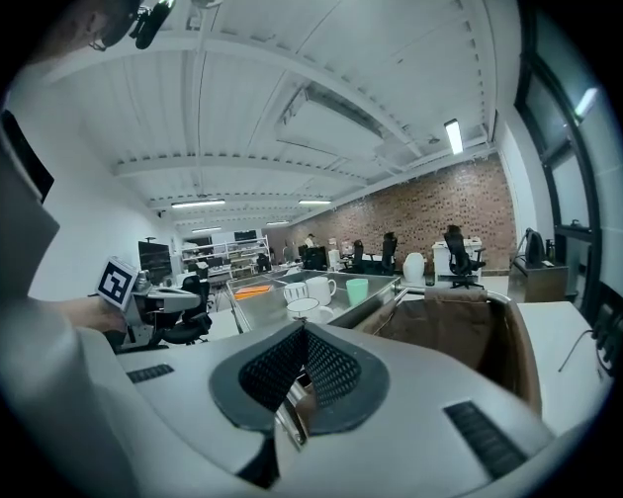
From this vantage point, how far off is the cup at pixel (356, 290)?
Looks like 46.9 cm.
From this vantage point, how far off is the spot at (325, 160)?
Looks like 292.5 cm.
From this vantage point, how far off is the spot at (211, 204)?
Looks like 307.1 cm.
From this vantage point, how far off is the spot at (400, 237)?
Looks like 378.4 cm.
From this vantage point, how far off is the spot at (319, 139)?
Looks like 181.5 cm.
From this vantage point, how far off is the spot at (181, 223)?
Looks like 385.2 cm.
